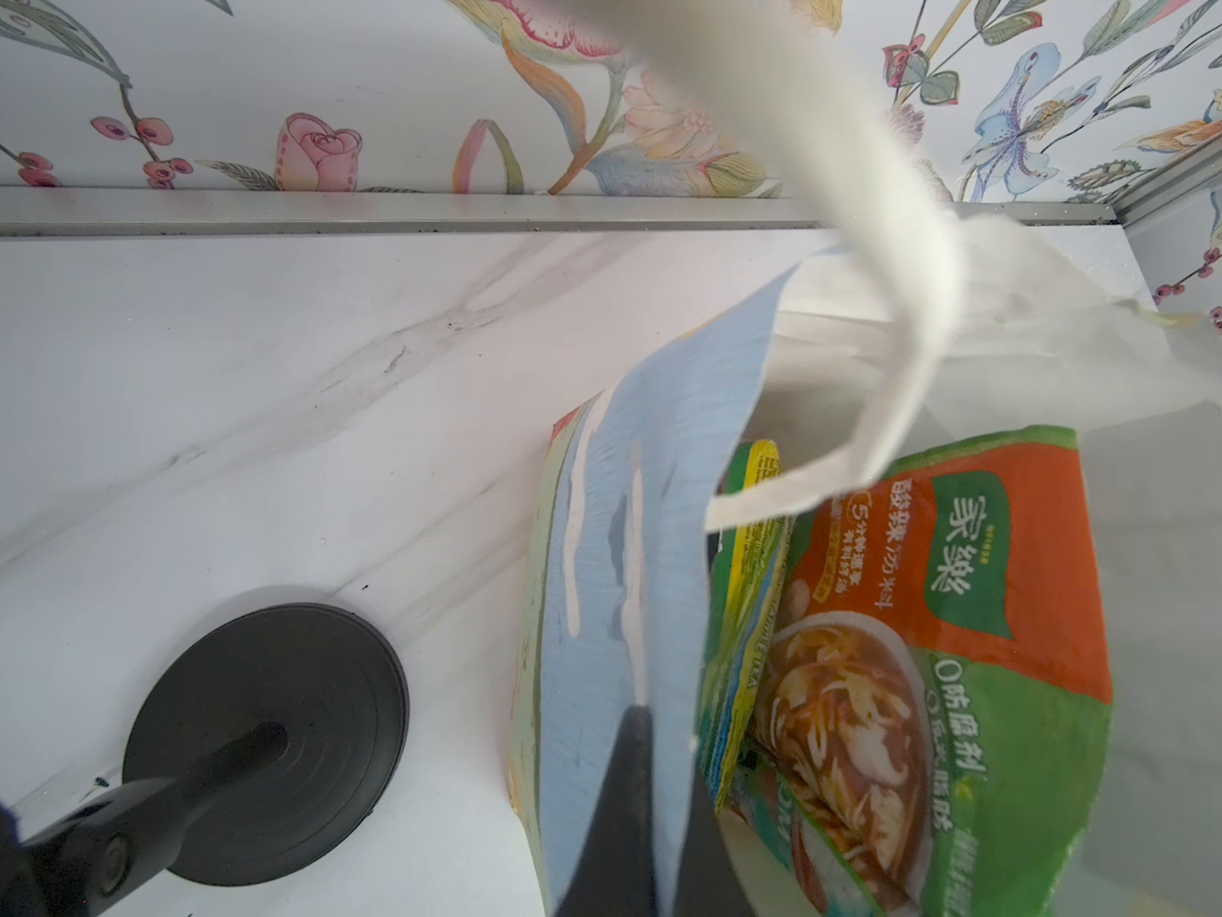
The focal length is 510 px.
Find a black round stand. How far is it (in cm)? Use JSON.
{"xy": [296, 666], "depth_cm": 25.3}
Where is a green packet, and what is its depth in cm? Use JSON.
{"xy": [754, 545], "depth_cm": 19.1}
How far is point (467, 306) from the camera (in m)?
0.341
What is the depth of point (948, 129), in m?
0.481
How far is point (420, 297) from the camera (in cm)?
33.2
